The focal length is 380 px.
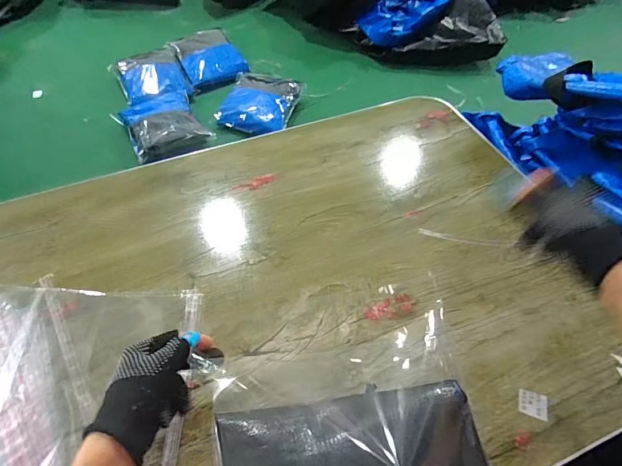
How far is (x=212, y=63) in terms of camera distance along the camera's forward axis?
4.711 feet

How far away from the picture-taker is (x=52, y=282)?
0.483 meters

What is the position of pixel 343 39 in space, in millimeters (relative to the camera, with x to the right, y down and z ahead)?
(137, -858, 1688)

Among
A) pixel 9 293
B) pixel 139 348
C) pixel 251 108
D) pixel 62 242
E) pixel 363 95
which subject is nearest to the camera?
pixel 139 348

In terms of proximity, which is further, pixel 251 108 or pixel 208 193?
pixel 251 108

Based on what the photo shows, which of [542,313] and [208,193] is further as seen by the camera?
[208,193]

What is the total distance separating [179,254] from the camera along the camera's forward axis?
0.529 m

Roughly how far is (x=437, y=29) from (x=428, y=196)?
4.463 ft

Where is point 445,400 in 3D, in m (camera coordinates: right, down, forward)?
(0.117, 0.146, 0.341)

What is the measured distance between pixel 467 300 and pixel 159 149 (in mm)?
1028

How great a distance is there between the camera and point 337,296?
50.4 centimetres

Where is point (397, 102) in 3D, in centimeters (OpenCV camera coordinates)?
(16.9, -26.1, 77.0)

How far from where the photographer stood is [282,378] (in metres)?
0.437

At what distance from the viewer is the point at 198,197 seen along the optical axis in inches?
23.34

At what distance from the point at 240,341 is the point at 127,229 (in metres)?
0.257

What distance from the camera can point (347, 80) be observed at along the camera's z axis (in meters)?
1.548

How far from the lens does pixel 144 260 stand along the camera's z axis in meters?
0.523

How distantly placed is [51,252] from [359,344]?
17.62 inches

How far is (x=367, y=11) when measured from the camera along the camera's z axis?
1584mm

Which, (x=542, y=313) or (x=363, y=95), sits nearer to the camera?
(x=542, y=313)

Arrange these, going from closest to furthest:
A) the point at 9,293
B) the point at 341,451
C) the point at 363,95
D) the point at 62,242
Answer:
the point at 341,451 < the point at 9,293 < the point at 62,242 < the point at 363,95

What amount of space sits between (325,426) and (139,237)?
1.271ft

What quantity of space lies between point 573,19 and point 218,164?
2.192 meters
